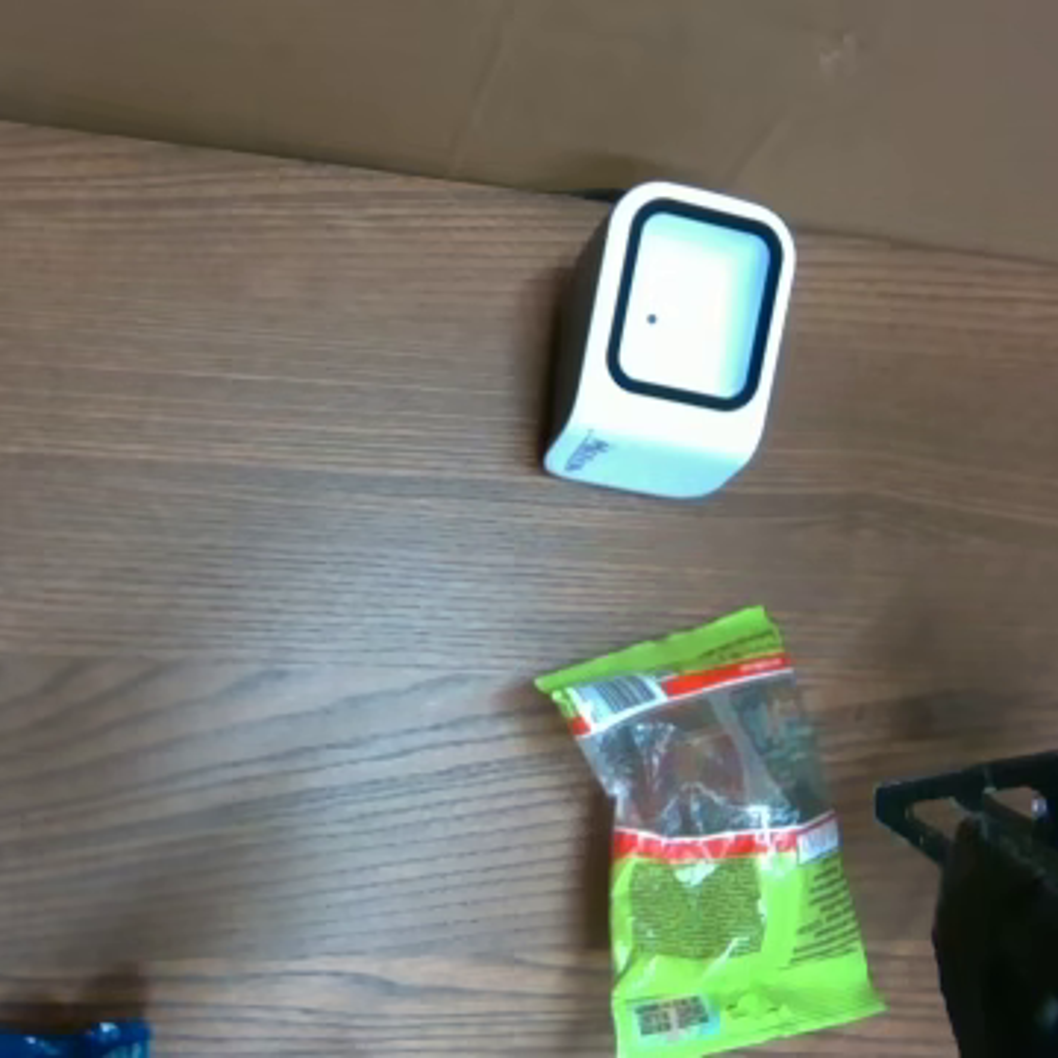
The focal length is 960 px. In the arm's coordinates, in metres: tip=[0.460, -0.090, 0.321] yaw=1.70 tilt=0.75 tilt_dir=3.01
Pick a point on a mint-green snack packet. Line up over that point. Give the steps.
Mint-green snack packet: pixel (736, 950)
Spot straight below the gripper: (237, 810)
Error right in the picture ≈ 0.200 m
Error up in the picture ≈ -0.053 m
Picture right, in the arm's axes = (cos(yaw), sin(yaw)) = (cos(1.70), sin(1.70)) = (-0.129, 0.992)
Picture up, in the arm's axes = (-sin(yaw), cos(yaw)) = (-0.992, -0.129)
Move = error right · picture right + error up · picture up = 0.200 · (-0.129, 0.992) + (-0.053) · (-0.992, -0.129) = (0.027, 0.205) m
New position = tip + move = (0.460, -0.090) + (0.027, 0.205) = (0.487, 0.115) m
Length of the move = √(0.027² + 0.205²) = 0.207 m
Lined up before moving (within 0.02 m)? 0.207 ≥ 0.02, so no
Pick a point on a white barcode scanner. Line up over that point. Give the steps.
White barcode scanner: pixel (671, 327)
Spot straight below the gripper: (237, 810)
Error right in the picture ≈ 0.171 m
Error up in the picture ≈ 0.205 m
Picture right, in the arm's axes = (cos(yaw), sin(yaw)) = (cos(1.70), sin(1.70)) = (-0.129, 0.992)
Picture up, in the arm's axes = (-sin(yaw), cos(yaw)) = (-0.992, -0.129)
Move = error right · picture right + error up · picture up = 0.171 · (-0.129, 0.992) + 0.205 · (-0.992, -0.129) = (-0.225, 0.143) m
New position = tip + move = (0.460, -0.090) + (-0.225, 0.143) = (0.235, 0.053) m
Length of the move = √((-0.225)² + 0.143²) = 0.267 m
Lined up before moving (within 0.02 m)? 0.267 ≥ 0.02, so no
